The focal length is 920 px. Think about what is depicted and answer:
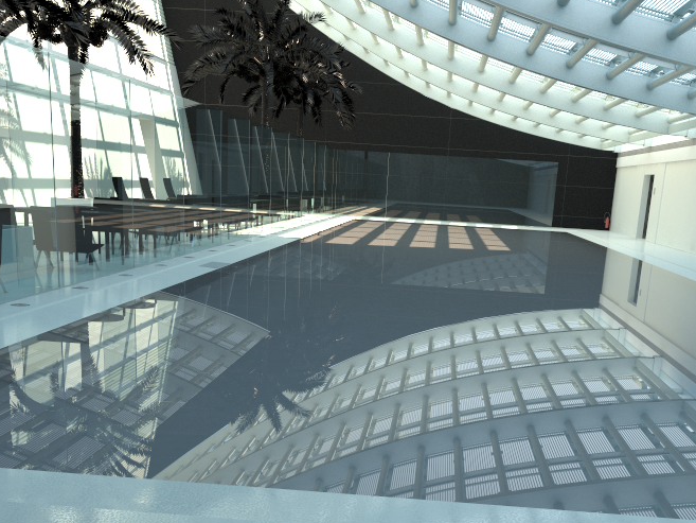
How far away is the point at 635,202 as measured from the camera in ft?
119

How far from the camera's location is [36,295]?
1089 centimetres

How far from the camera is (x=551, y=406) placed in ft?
22.0

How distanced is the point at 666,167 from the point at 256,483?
29639 mm

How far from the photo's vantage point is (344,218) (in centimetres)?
3912

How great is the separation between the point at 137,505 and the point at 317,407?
2291 millimetres

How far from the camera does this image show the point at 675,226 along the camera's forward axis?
29609mm

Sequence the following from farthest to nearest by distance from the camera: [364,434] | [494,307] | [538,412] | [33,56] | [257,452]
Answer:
[494,307], [33,56], [538,412], [364,434], [257,452]

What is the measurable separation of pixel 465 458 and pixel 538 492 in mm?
653

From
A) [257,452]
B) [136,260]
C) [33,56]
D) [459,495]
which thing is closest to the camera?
[459,495]

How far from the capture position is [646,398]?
715 cm

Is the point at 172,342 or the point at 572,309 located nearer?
the point at 172,342

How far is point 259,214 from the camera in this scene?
24138mm

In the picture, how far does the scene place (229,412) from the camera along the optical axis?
239 inches

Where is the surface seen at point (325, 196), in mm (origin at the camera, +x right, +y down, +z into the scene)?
(-852, -2424, 37568)

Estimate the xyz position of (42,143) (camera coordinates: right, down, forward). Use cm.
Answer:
(-346, -128, 1120)

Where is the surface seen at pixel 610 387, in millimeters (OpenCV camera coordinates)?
(2159, 1010, 7497)

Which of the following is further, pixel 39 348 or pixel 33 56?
pixel 33 56

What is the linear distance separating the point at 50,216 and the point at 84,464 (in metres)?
7.06

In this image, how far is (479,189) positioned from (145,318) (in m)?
31.6

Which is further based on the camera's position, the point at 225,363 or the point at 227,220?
the point at 227,220

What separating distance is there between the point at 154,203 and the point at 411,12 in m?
9.93

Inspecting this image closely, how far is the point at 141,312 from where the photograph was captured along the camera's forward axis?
10.3 meters
